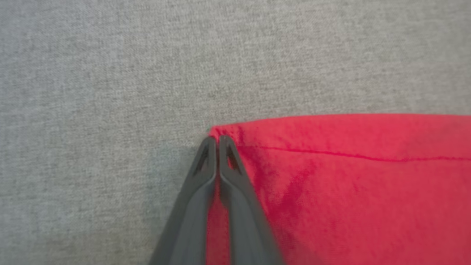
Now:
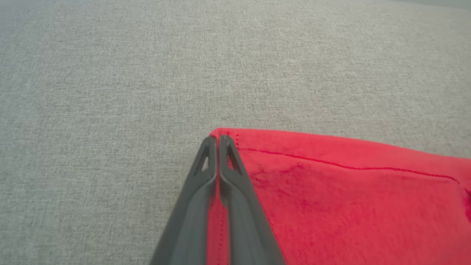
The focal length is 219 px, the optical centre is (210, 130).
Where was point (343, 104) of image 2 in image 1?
[396, 41]
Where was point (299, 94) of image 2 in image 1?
[328, 32]
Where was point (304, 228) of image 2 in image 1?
[342, 254]
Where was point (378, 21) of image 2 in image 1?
out of view
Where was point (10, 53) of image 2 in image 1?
out of view
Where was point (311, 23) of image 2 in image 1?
out of view
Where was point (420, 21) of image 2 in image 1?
out of view
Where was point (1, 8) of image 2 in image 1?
out of view
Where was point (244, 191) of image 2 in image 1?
on the gripper
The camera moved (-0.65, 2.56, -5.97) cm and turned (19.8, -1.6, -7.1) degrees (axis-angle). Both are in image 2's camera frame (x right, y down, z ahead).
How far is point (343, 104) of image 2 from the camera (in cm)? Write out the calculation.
In image 1: (396, 41)
Lens distortion: too large to triangulate
Estimated depth ≈ 16.7 cm
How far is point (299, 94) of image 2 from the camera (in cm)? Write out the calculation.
In image 1: (328, 32)
Lens distortion: small
With the camera's turn undone = (328, 32) rotated by (-19.8, 1.6, 7.1) degrees = (333, 127)
Parallax in x = 333 - 299 = 34 px
Pixels from centre = 333 - 210 = 123 px
Depth = (focal length * move right - pixels from centre * move ahead) / parallax = (219 * (-0.65) - 123 * (-5.97)) / 34 = (-142.35 - (-734.31)) / 34 = 591.96 / 34 = 17.4 cm
